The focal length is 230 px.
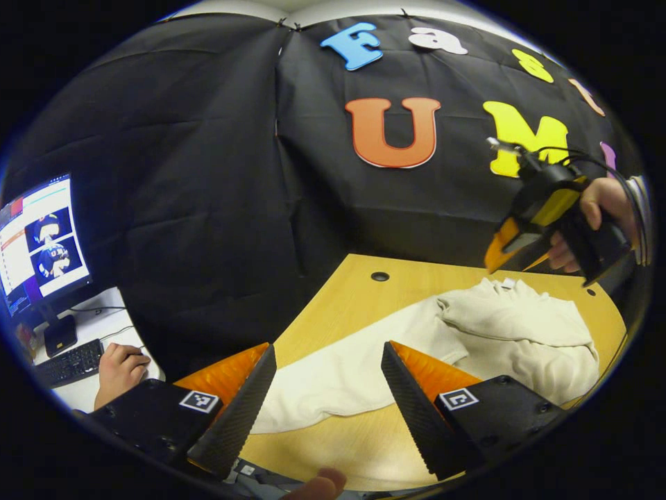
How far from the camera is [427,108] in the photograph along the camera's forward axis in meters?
0.513

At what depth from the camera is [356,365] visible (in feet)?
1.018

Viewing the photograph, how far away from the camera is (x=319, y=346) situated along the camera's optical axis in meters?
0.363

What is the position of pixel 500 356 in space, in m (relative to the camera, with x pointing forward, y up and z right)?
(0.229, -0.183, 0.258)

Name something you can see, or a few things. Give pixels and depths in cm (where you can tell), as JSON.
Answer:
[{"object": "black cloth wall", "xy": [202, 173], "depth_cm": 56.2}, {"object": "keyboard", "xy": [69, 362]}, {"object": "outstretched sleeve", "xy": [334, 375], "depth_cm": 29.1}, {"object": "lit monitor", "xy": [39, 242]}, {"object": "white desk", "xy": [91, 326]}, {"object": "garment", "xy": [513, 333], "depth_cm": 27.0}]

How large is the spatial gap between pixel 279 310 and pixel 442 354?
0.754 metres

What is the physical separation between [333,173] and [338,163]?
4.2 cm

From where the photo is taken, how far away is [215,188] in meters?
0.609

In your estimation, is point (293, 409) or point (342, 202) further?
point (342, 202)

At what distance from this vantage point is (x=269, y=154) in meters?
0.678

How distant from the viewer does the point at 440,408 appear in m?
0.059

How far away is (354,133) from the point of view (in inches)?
24.77

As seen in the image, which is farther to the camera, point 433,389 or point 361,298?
point 361,298

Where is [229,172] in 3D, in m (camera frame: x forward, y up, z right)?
(0.618, 0.283, -0.329)

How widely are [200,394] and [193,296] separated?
0.765 m

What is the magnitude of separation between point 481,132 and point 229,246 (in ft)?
3.029

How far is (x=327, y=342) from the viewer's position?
0.375 m
